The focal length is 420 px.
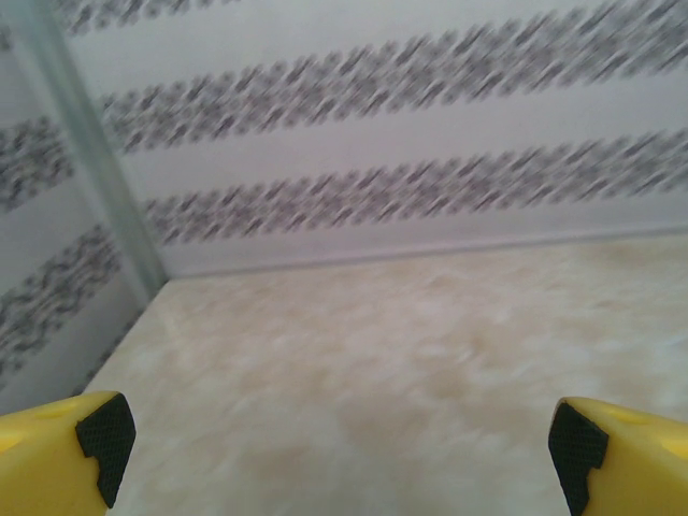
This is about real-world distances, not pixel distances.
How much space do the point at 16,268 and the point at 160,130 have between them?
21.7cm

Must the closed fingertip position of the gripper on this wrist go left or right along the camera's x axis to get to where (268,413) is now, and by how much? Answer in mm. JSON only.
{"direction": "left", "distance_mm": 58}

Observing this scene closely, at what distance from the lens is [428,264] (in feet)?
1.646

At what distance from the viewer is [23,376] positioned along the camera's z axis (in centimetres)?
40.9

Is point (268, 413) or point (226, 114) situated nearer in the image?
point (268, 413)

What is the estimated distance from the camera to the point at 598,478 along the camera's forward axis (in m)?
0.078

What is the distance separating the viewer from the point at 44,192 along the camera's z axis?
45.4 cm

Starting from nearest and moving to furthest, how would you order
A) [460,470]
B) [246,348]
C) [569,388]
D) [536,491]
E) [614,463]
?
[614,463] < [536,491] < [460,470] < [569,388] < [246,348]

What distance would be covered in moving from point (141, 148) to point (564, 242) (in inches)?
21.06

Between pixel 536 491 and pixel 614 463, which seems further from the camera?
pixel 536 491

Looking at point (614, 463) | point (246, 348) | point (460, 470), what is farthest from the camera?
point (246, 348)

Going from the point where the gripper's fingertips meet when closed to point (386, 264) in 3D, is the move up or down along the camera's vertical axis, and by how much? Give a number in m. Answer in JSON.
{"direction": "up", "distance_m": 0.030}

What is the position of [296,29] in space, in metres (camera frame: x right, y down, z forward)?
(-0.042, -0.242, 0.439)

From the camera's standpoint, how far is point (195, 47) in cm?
45.7

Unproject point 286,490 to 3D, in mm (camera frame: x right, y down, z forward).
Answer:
(-35, 159, 292)

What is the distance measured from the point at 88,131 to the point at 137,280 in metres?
0.200

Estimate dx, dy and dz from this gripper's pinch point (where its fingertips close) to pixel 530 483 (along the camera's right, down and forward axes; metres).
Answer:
(0.123, 0.107, 0.174)

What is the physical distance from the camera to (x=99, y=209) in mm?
530

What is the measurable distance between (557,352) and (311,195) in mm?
324

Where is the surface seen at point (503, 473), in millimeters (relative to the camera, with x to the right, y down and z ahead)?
(110, 140, 276)

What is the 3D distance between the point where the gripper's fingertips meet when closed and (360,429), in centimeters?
25.0

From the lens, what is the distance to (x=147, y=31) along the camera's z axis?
0.453 meters

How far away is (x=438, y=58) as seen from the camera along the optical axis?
1.439ft

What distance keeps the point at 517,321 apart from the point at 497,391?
8.9 centimetres

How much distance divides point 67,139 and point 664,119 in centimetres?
66.3

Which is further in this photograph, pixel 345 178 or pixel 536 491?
pixel 345 178

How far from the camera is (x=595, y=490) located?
79 mm
